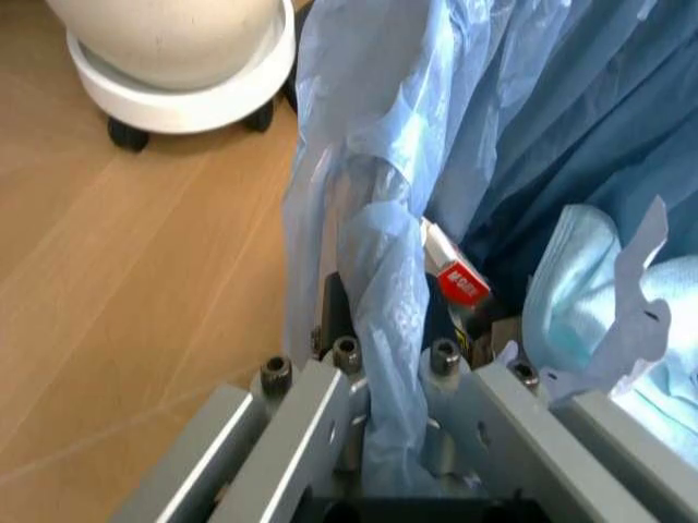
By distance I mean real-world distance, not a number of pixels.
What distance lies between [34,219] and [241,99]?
14.15 inches

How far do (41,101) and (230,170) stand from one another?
38.7cm

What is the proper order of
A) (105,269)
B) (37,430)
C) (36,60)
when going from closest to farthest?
1. (37,430)
2. (105,269)
3. (36,60)

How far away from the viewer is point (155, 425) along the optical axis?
450mm

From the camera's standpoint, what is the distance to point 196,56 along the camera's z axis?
516 mm

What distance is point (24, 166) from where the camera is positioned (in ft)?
1.97

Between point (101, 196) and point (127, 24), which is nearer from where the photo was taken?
point (127, 24)

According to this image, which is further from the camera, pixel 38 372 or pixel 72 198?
pixel 72 198

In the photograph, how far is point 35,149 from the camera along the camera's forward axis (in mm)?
619

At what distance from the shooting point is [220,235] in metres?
0.58

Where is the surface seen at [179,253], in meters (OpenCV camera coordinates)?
(-0.265, -0.011, 0.558)

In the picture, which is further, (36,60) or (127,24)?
(36,60)

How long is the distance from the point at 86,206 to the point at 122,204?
5.6 cm

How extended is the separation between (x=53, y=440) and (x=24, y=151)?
0.41m

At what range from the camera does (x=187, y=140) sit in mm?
662

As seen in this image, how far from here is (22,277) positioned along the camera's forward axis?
0.52 m

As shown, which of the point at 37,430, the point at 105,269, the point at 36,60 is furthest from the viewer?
the point at 36,60

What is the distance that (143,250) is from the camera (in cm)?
55.5

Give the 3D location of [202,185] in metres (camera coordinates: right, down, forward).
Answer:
(-0.253, -0.101, 0.619)

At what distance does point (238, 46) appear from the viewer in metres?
0.55

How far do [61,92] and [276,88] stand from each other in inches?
17.08

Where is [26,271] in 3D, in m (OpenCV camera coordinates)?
(-0.477, 0.011, 0.522)

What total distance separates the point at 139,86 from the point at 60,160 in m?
0.20
